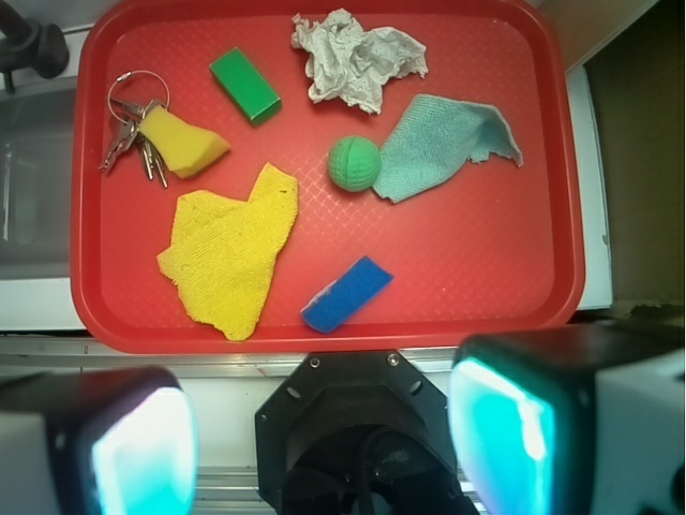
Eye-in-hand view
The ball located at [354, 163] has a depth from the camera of 25.3 cm.
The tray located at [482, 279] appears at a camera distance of 28.9 cm.
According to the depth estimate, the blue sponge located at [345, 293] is 27.0 cm from the camera.
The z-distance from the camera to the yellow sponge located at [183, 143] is 26.3 cm.
